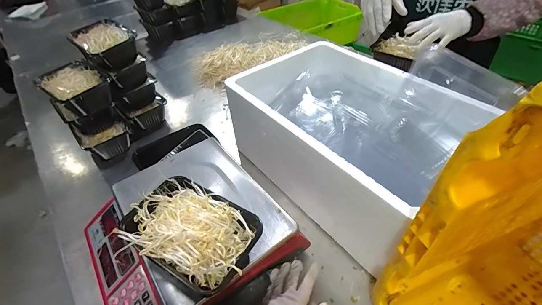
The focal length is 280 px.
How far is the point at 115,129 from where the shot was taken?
744mm

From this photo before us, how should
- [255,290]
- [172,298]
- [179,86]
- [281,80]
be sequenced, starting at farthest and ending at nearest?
[179,86], [281,80], [255,290], [172,298]

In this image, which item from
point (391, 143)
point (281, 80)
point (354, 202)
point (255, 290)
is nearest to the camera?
point (354, 202)

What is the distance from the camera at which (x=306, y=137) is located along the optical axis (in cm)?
47.8

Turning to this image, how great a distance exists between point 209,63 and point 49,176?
23.78 inches

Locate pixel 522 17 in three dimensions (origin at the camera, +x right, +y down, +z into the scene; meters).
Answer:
(0.616, -0.332, 0.697)

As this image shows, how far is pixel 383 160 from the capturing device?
646 millimetres

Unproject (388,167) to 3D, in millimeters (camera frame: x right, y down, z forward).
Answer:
(270, 35, 653)

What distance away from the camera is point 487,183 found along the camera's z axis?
281mm

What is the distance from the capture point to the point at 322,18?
1.83m

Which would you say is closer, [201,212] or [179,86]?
[201,212]

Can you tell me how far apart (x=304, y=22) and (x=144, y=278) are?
1.82 meters

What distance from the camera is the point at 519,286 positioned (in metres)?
0.47

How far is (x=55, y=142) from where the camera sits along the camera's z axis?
66.7cm

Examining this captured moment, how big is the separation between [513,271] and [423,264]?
0.28 m

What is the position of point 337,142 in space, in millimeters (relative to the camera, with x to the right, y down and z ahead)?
(131, -20, 561)

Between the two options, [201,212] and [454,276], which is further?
[454,276]

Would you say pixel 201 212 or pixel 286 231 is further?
pixel 286 231

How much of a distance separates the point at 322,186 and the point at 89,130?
0.64 meters

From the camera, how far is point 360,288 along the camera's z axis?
0.49m

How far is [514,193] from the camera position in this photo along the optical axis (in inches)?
12.03

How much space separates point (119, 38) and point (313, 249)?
666mm

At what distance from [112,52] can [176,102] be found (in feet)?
0.99
